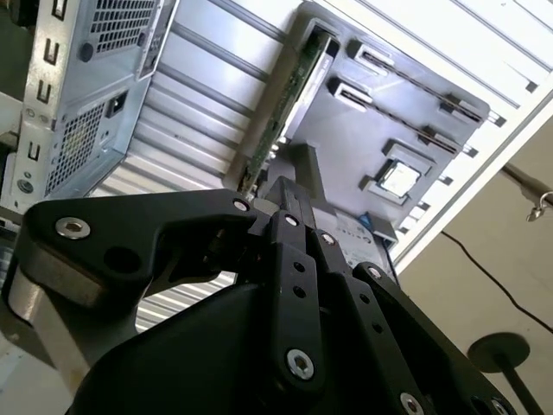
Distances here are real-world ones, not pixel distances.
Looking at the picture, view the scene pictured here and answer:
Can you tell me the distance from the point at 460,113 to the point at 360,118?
93mm

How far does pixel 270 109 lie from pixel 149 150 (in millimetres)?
140

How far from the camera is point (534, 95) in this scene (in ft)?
1.123

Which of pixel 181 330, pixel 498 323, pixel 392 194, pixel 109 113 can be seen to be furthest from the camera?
pixel 498 323

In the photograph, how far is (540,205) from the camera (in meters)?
0.497

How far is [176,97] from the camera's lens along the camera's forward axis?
34.5 cm

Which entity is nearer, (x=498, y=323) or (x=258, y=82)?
(x=258, y=82)

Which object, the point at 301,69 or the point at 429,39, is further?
the point at 429,39

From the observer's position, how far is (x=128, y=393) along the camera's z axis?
0.167 ft

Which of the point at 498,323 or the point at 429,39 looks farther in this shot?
the point at 498,323

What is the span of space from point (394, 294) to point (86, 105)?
208 millimetres

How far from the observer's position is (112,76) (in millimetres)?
233

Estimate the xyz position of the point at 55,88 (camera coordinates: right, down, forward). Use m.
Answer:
(-0.113, -0.061, 0.174)

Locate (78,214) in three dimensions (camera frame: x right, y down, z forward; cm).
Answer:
(-4.3, 0.2, 7.4)

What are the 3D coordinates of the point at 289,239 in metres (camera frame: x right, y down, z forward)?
(0.004, 0.010, 0.106)

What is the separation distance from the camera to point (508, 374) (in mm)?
1751

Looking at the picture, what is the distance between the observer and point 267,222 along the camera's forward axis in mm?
119

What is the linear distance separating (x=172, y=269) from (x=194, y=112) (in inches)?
11.25

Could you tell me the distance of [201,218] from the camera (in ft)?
0.312

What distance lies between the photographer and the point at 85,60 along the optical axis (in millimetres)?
183

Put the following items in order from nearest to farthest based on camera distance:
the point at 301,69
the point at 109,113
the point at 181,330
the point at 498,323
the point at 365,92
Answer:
the point at 181,330 → the point at 301,69 → the point at 109,113 → the point at 365,92 → the point at 498,323

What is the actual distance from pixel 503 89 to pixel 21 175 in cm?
41.6

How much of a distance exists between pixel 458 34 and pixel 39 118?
13.51 inches
